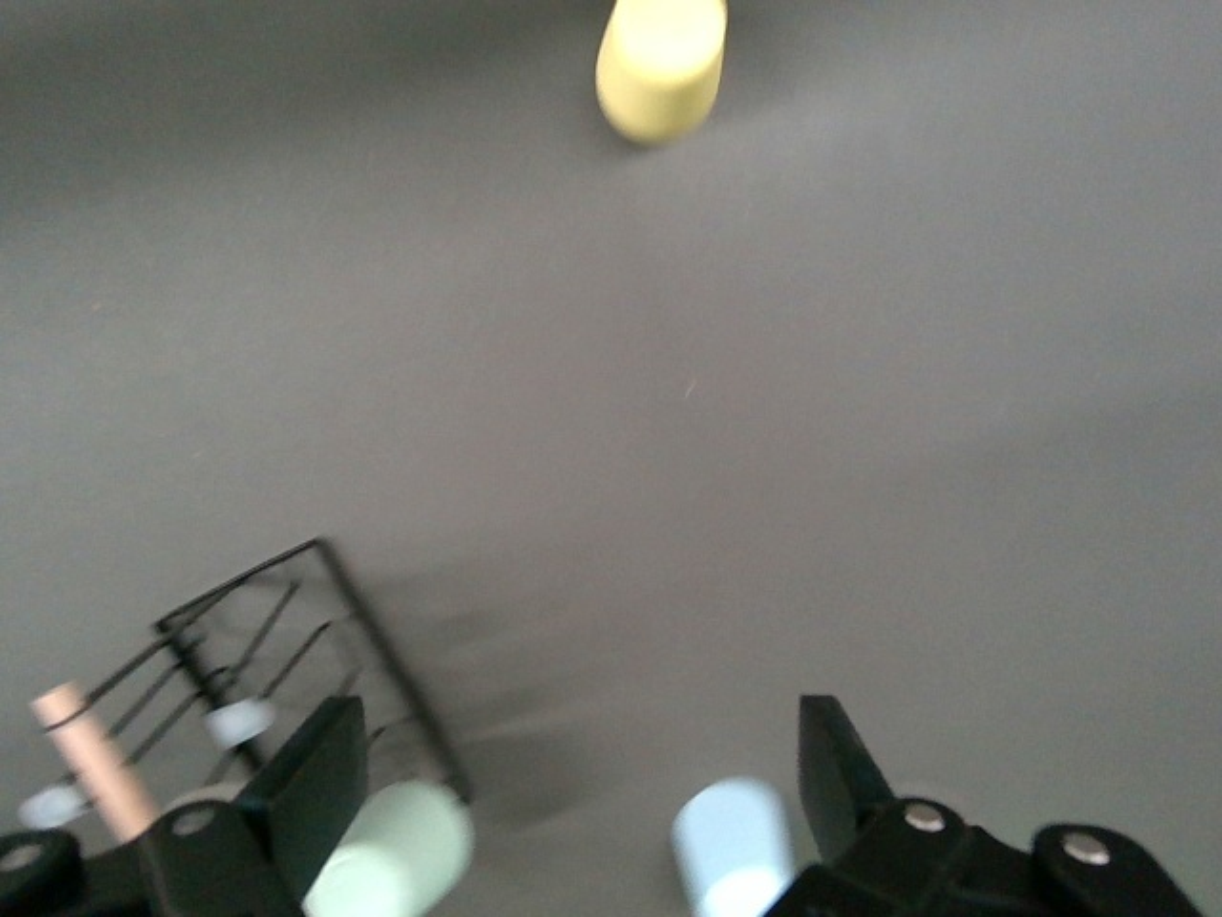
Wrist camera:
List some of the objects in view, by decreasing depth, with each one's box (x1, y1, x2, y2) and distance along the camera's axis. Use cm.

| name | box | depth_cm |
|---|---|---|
| black wire rack | [86, 539, 472, 806] | 52.4 |
| light blue cup | [672, 778, 794, 917] | 50.3 |
| yellow cup | [596, 0, 727, 143] | 37.4 |

